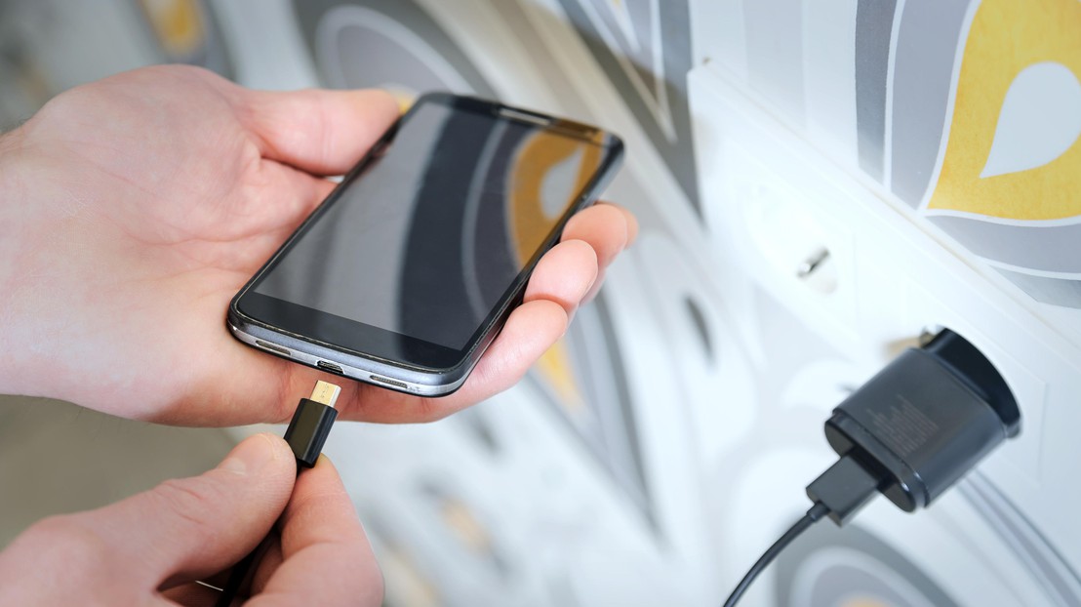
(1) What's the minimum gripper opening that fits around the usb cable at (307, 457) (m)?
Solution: About 0.009 meters.
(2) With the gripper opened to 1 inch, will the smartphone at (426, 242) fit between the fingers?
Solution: no
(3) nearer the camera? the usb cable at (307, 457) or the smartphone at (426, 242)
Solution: The closer one is the usb cable.
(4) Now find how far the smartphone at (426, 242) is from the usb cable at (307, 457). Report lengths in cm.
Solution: Straight line: 8.5 centimeters.
